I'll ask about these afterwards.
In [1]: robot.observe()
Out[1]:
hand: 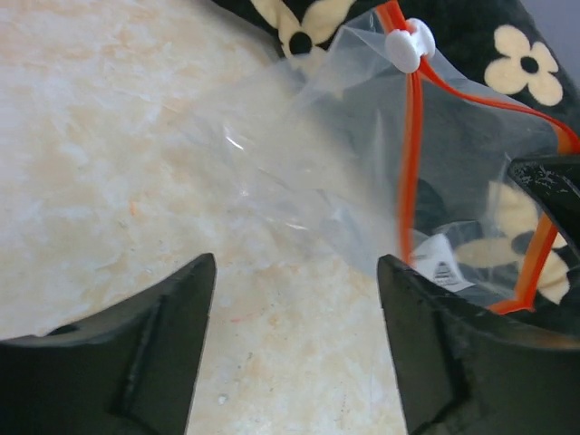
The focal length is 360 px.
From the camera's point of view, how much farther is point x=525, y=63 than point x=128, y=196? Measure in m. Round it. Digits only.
0.06
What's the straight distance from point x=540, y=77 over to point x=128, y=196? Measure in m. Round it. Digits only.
0.45
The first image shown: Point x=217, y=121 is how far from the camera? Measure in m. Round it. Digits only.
0.40
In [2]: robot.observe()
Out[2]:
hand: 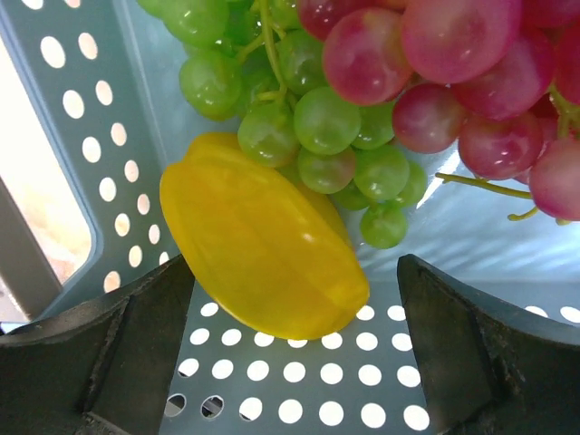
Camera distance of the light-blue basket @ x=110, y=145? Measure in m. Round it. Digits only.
0.14
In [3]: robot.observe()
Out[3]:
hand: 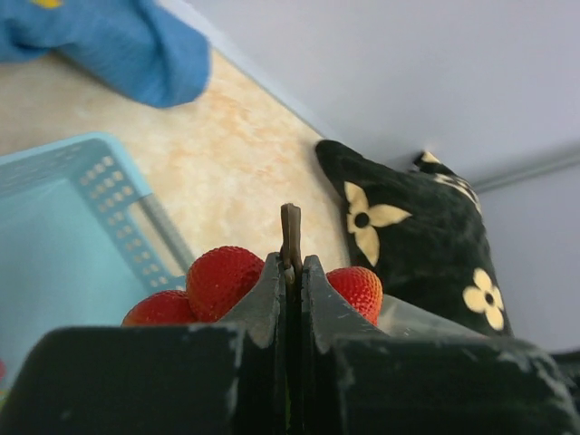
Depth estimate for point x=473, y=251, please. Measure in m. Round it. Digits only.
0.63
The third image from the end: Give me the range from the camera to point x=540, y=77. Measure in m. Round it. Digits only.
0.39
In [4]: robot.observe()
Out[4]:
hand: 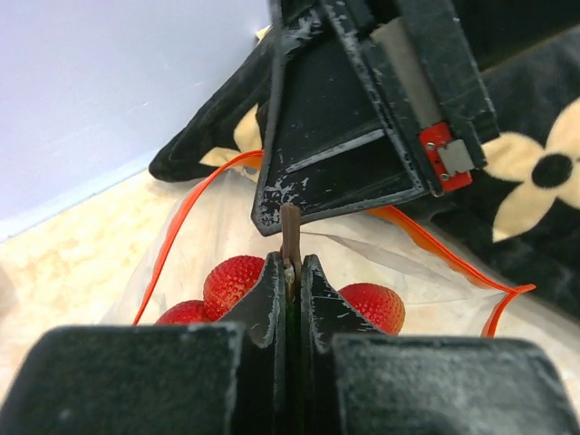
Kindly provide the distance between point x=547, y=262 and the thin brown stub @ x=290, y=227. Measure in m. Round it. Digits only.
0.34
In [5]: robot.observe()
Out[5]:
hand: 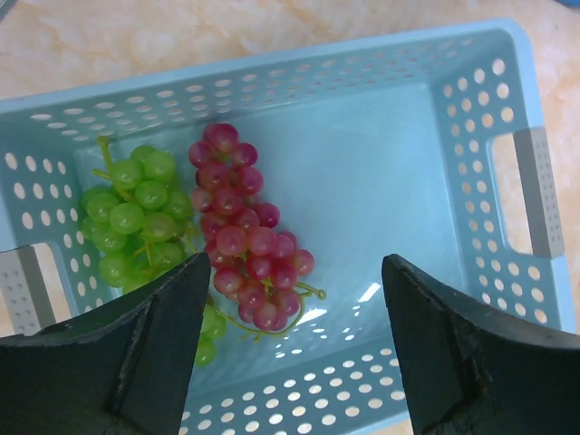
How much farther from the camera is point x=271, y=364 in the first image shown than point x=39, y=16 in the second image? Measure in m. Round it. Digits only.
0.23
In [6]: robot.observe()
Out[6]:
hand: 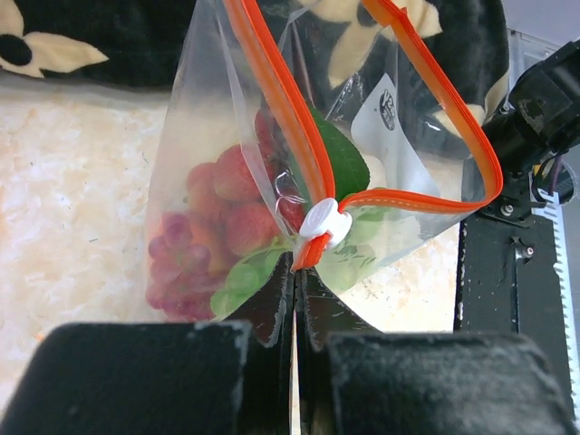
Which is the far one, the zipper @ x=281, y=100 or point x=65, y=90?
point x=65, y=90
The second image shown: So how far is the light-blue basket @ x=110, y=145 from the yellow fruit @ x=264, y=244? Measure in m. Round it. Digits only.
0.08
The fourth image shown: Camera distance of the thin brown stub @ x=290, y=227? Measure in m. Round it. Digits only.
0.12
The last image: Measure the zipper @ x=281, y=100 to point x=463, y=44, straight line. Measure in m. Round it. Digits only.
0.33
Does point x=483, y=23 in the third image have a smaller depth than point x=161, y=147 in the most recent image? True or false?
False
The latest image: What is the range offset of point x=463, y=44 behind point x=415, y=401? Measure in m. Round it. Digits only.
0.34
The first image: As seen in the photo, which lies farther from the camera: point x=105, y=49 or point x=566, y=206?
point x=105, y=49
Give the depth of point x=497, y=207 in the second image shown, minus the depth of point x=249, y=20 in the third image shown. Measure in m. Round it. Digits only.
-0.41
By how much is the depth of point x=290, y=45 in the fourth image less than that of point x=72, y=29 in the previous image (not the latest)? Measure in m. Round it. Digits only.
0.13
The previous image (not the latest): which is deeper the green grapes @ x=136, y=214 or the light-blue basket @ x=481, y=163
light-blue basket
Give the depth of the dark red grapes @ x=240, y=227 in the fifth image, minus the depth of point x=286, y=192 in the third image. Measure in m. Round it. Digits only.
-0.38
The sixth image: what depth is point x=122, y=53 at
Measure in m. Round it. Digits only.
0.36
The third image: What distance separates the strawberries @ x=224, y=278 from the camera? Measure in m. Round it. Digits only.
0.13
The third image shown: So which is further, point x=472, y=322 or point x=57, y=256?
point x=472, y=322
